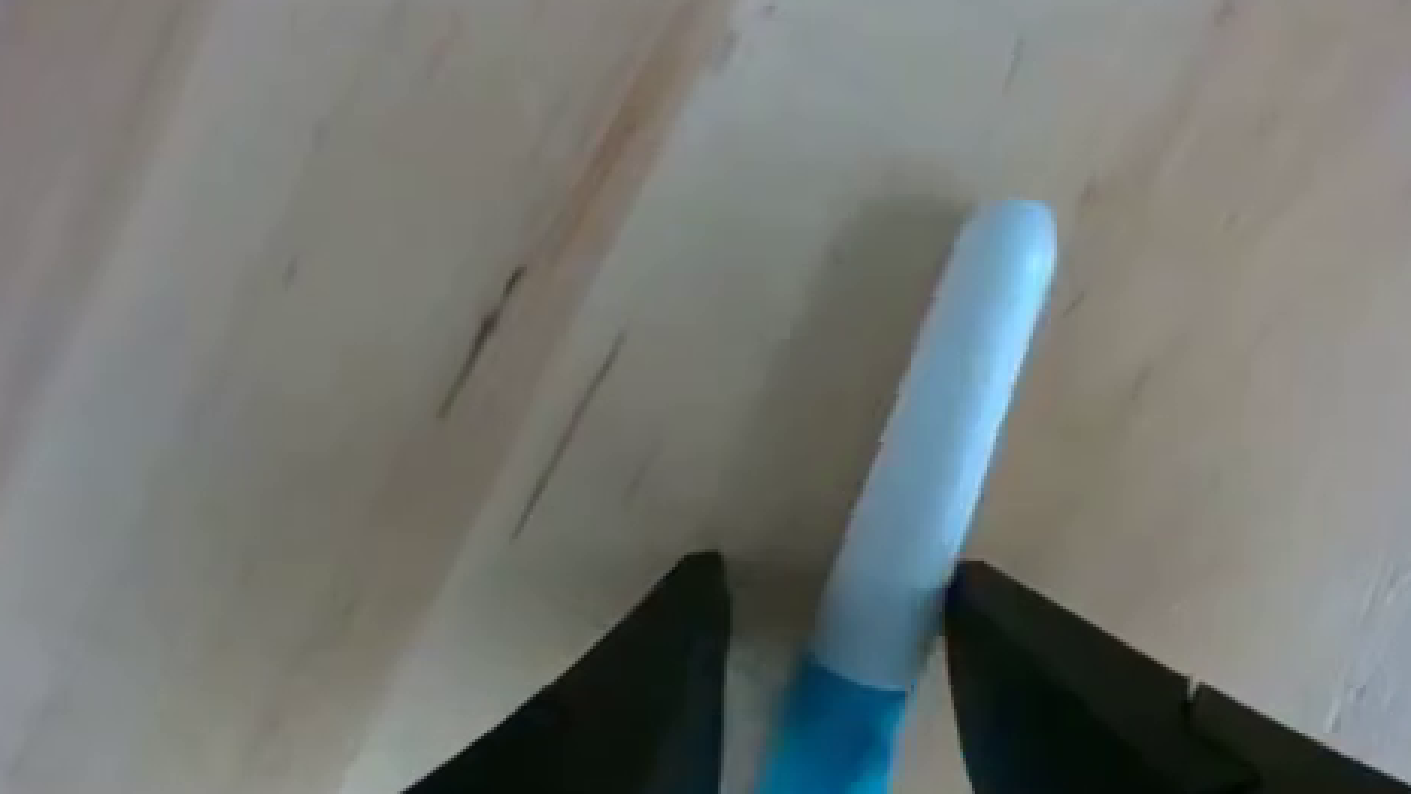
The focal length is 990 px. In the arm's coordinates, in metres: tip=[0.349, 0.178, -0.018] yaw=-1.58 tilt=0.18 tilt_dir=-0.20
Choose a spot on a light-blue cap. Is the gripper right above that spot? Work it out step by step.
Light-blue cap: pixel (925, 486)
Spot straight below the gripper: (856, 617)
Gap right in the image ~ 0.003 m
Gap up in the image ~ 0.019 m
Image right, in the arm's axes = (cos(yaw), sin(yaw)) = (cos(-1.58), sin(-1.58)) = (-0.009, -1.000)
Image up, in the arm's axes = (-sin(yaw), cos(yaw)) = (1.000, -0.009)
Move = gap right * image right + gap up * image up = 0.003 * (-0.009, -1.000) + 0.019 * (1.000, -0.009) = (0.019, -0.003) m
Goal = tip + move = (0.349, 0.178) + (0.019, -0.003) = (0.368, 0.175) m
Length of the move = sqrt(0.019**2 + (-0.003)**2) = 0.019 m
Lined up (within 0.02 m)? 0.019 < 0.02, so yes
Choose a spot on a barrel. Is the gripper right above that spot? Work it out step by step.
Barrel: pixel (894, 592)
Spot straight below the gripper: (856, 617)
Gap right in the image ~ 0.001 m
Gap up in the image ~ 0.009 m
Image right, in the arm's axes = (cos(yaw), sin(yaw)) = (cos(-1.58), sin(-1.58)) = (-0.009, -1.000)
Image up, in the arm's axes = (-sin(yaw), cos(yaw)) = (1.000, -0.009)
Move = gap right * image right + gap up * image up = 0.001 * (-0.009, -1.000) + 0.009 * (1.000, -0.009) = (0.009, -0.001) m
Goal = tip + move = (0.349, 0.178) + (0.009, -0.001) = (0.358, 0.177) m
Length of the move = sqrt(0.009**2 + (-0.001)**2) = 0.009 m
Lined up (within 0.02 m)? 0.009 < 0.02, so yes
